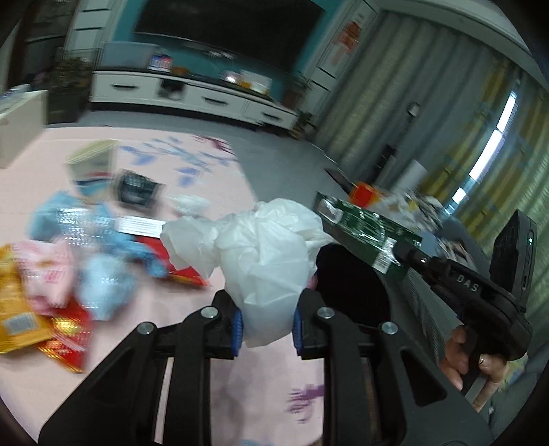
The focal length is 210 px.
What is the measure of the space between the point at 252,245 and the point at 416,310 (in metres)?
0.811

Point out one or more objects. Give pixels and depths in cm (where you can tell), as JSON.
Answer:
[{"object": "paper cup", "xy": [93, 165], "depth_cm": 21.9}, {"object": "pink floral-printed counter", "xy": [213, 371]}, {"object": "crumpled white plastic bag", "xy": [264, 261], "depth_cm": 8.7}]

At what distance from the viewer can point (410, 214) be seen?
100.4cm

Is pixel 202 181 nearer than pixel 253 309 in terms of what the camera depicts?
No

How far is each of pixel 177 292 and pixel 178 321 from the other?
0.038 metres

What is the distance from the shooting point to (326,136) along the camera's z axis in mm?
2552

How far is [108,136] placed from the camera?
380mm

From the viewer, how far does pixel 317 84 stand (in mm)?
2154

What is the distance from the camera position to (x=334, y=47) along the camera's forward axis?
5.864 feet

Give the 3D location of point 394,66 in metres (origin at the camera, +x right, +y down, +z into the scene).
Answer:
(1.463, -1.770, 1.569)

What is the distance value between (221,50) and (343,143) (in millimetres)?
1760

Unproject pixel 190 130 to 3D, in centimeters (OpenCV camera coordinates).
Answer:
(-62.3, -74.1, 152.6)

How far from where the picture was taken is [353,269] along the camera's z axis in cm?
45.7

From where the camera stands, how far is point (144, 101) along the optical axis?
135.6 centimetres

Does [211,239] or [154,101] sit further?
[154,101]

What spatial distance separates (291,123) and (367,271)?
6.900 ft

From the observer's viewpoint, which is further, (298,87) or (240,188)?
(298,87)

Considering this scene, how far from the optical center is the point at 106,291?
6.19 inches
